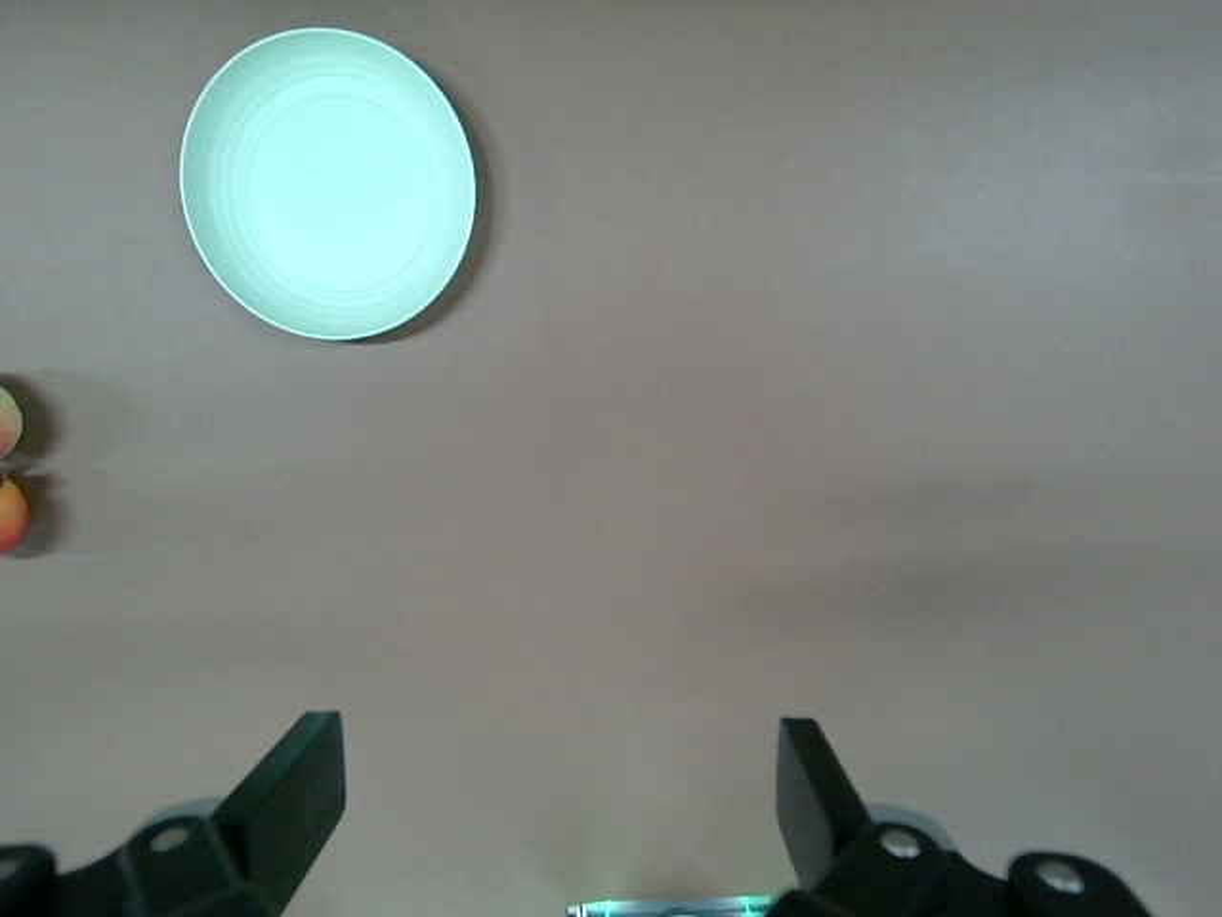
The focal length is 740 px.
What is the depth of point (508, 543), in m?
0.633
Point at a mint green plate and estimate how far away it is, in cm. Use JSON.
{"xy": [329, 182], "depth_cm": 57.8}
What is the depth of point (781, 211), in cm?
58.0
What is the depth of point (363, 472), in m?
0.624
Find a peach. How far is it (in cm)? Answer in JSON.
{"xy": [4, 419], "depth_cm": 58.4}
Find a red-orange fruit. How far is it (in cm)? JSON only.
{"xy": [8, 514], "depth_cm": 59.2}
